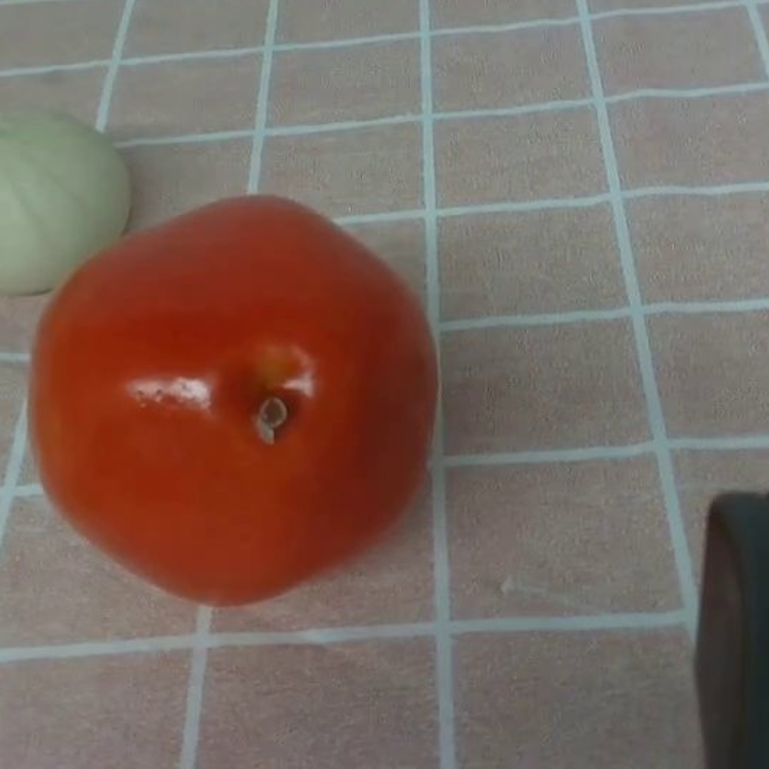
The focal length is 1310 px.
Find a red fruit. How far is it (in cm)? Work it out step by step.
Location: (237, 396)
Endpoints: (43, 481), (426, 324)
Apparent span = sqrt((426 - 43)^2 + (481 - 324)^2) = 414 px
Actual span: about 7.8 cm
Depth = focal length * actual span / apparent span = 1310 * 7.8 / 414 = 24.7 cm
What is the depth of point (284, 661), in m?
0.262
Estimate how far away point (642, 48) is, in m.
0.380
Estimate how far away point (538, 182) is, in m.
0.347
